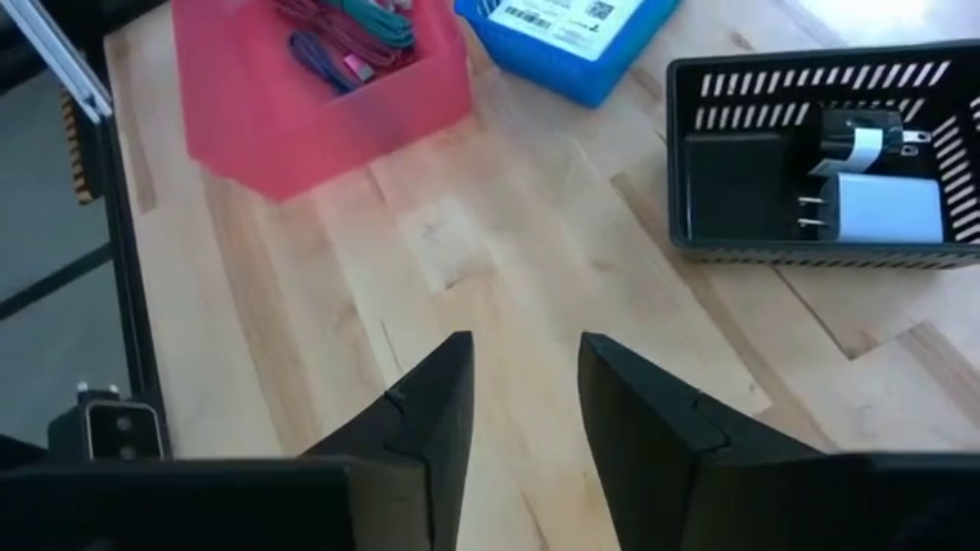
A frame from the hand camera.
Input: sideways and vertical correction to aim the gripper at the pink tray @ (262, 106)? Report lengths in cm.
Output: left 19.5 centimeters; up 3.9 centimeters
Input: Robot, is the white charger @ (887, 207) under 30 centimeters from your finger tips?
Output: yep
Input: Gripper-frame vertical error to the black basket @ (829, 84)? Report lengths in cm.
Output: up 5.6 centimeters
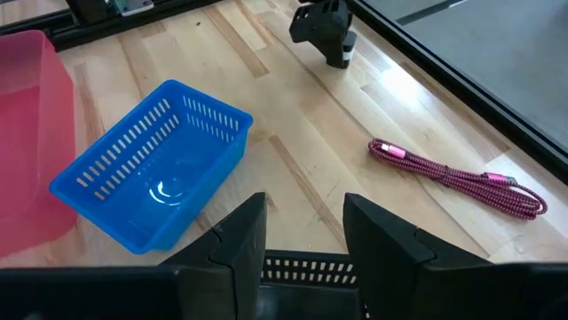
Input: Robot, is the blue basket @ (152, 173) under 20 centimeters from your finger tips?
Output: nope
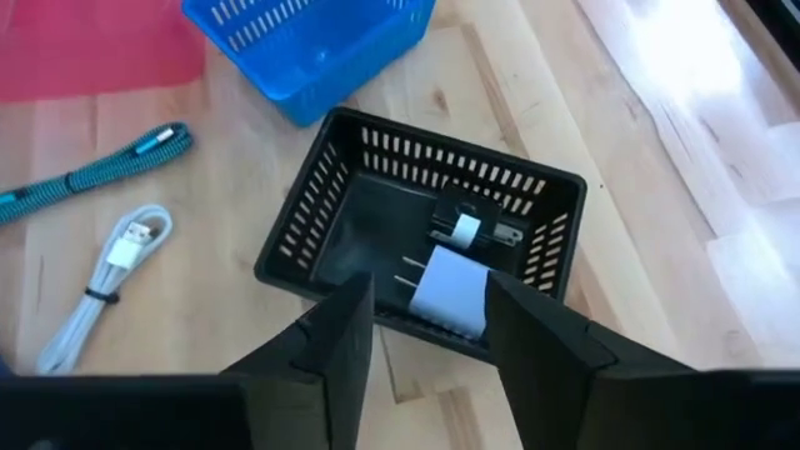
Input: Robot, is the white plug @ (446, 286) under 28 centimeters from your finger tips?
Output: yep
